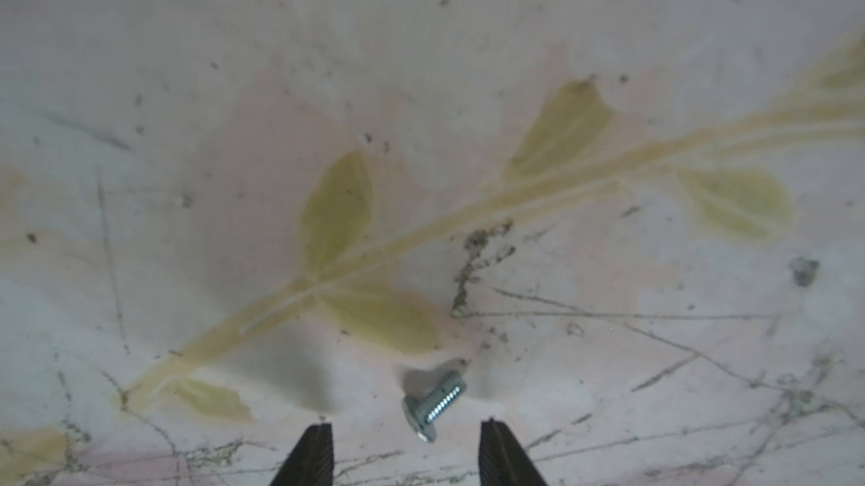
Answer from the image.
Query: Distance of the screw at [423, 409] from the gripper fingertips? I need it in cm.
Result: Roughly 1.0 centimetres.
